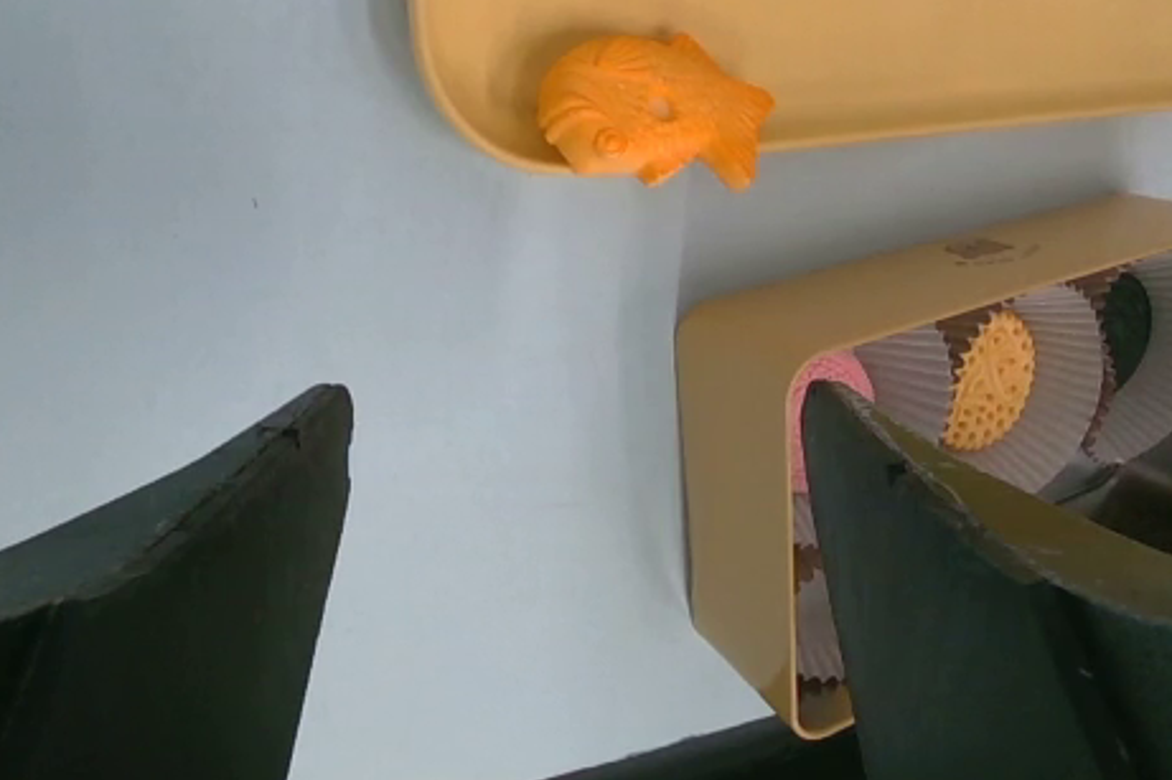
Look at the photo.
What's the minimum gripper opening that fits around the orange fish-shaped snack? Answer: 0.033m
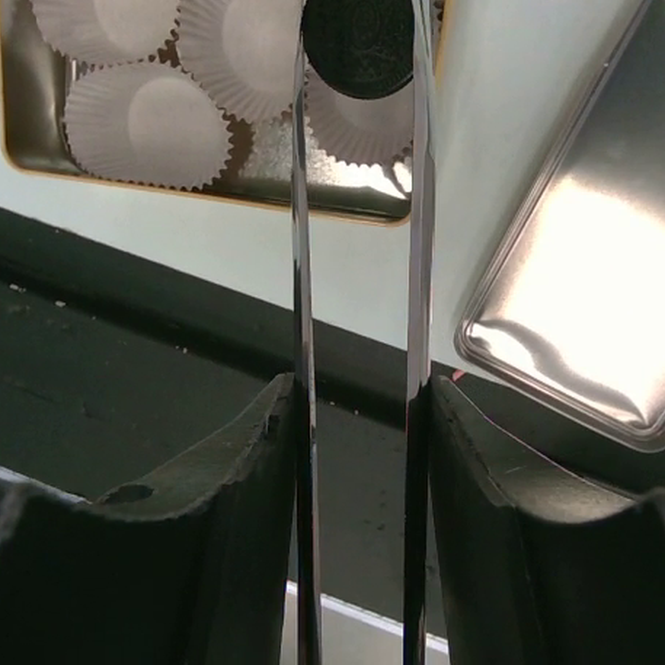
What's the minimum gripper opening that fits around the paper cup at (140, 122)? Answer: 0.052m
